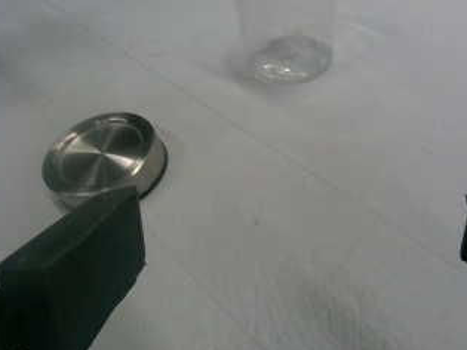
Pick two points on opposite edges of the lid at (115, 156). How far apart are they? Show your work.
Real size ~ 7.5 cm
Opposite edges: (42, 167), (165, 149)
Size in pixels = sqrt((165 - 42)**2 + (167 - 149)**2) = 124 px
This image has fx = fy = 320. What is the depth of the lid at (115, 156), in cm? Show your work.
Depth = focal length * real size / size in pixels = 320 * 7.5 / 124 = 19.4 cm
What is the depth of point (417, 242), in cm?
17.0
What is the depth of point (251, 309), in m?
0.157
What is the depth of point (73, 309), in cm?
6.0
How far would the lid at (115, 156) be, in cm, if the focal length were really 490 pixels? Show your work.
Depth = focal length * real size / size in pixels = 490 * 7.5 / 124 = 29.6 cm
